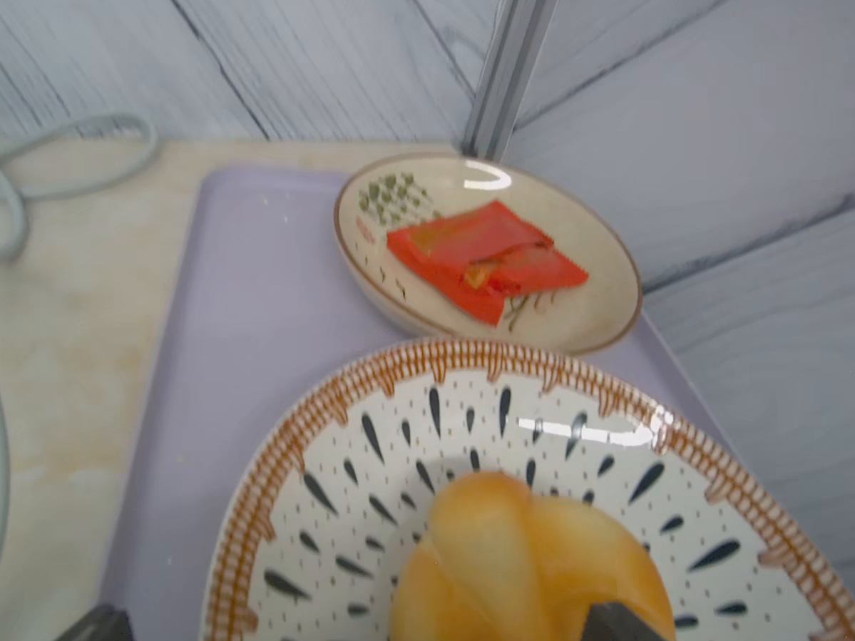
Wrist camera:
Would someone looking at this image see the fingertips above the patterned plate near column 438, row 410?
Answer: No.
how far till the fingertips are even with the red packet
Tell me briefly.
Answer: Roughly 19.0 centimetres.
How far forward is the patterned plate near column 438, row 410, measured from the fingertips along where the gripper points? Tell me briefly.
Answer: 9.9 centimetres more.
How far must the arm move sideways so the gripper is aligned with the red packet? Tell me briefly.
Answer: It's 6.6 centimetres right.
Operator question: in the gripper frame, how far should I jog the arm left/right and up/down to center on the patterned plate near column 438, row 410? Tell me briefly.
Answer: Go 3.2 centimetres right and 2.8 centimetres down.
